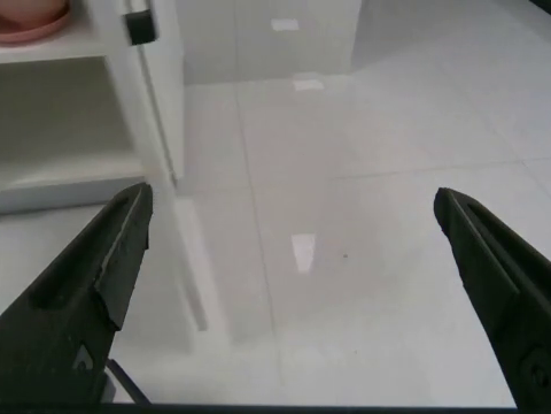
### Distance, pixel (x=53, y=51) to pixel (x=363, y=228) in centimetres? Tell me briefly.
Looks like 71.7 centimeters.

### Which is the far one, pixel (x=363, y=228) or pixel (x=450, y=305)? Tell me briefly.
I'd go with pixel (x=363, y=228).

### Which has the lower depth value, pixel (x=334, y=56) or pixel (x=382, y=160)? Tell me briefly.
The nearer one is pixel (x=382, y=160).

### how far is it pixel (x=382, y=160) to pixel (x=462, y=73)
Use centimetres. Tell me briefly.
~58.0 centimeters

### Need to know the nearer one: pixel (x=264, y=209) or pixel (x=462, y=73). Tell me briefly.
Pixel (x=264, y=209) is in front.

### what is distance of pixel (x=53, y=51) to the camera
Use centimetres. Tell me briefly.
I'd estimate 61.1 centimeters.

